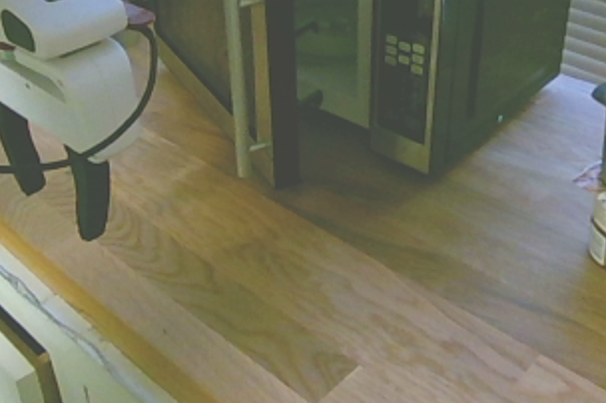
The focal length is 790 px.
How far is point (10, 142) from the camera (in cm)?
62.5
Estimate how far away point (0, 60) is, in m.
0.564
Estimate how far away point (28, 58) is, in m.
0.505
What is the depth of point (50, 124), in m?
0.544
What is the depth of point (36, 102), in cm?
54.6
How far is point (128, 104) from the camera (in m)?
0.522
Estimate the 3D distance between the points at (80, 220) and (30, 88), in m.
0.110
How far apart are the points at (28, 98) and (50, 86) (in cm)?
3.5
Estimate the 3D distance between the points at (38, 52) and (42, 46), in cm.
0.8
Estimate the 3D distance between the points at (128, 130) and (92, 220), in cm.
10.8
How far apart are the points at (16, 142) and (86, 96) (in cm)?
16.7
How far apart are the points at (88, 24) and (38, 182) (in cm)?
22.1
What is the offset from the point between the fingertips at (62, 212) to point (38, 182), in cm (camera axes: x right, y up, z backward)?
-2.7, 2.2, -2.1
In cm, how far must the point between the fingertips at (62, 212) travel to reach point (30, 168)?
4.7
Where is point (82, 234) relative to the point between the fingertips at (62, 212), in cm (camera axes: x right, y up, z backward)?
2.8, -1.2, 3.7
